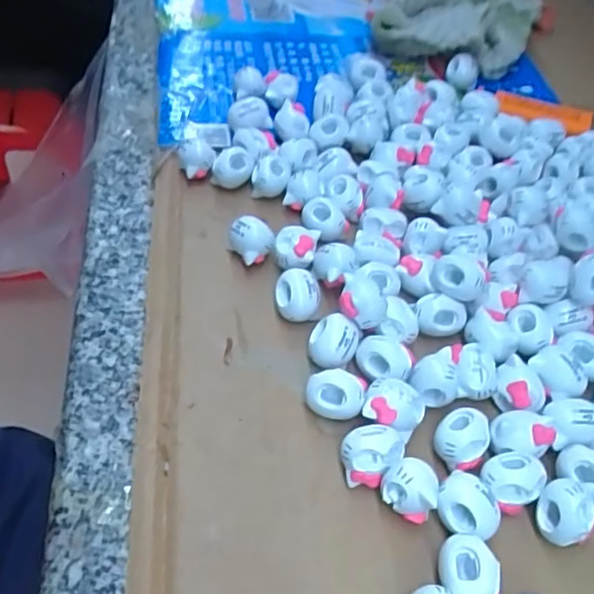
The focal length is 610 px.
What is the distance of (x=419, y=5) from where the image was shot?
1.572 ft

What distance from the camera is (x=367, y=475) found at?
0.805 feet

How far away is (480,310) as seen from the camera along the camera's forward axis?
29.8cm

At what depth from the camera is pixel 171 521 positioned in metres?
0.239

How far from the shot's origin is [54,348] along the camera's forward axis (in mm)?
1110

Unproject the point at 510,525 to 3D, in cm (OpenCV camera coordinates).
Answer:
(8.7, 9.3, 24.8)

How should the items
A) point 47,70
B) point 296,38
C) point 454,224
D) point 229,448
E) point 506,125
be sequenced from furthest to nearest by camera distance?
point 47,70
point 296,38
point 506,125
point 454,224
point 229,448

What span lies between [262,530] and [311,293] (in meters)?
0.110

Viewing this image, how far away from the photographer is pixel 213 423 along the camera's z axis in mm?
266

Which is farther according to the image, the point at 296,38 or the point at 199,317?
the point at 296,38

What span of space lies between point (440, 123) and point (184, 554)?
0.970 feet

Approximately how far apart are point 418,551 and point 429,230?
0.523 ft

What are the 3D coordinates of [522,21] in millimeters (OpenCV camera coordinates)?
(176, -214, 475)

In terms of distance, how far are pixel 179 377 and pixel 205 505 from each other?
0.200 feet

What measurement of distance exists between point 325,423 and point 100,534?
0.335 ft

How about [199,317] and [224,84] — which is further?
[224,84]

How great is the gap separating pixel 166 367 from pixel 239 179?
0.425 feet

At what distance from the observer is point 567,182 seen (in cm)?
37.0

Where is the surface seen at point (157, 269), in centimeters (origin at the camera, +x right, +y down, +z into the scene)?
(-7.4, -1.5, 32.5)

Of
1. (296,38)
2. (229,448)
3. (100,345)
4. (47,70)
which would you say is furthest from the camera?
(47,70)

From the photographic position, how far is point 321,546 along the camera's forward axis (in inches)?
9.33

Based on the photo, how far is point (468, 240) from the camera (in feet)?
1.064

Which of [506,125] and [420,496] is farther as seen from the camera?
[506,125]
